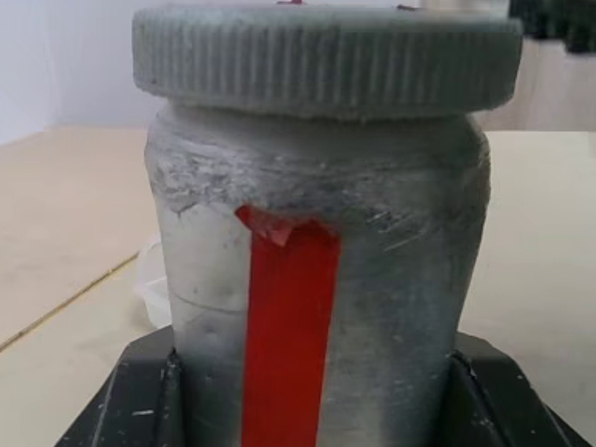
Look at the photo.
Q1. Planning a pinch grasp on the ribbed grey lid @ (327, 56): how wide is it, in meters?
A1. 0.011 m

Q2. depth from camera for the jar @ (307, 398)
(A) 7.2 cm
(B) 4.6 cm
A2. A

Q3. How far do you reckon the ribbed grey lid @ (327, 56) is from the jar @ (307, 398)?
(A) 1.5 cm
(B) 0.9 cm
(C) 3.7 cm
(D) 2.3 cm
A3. C

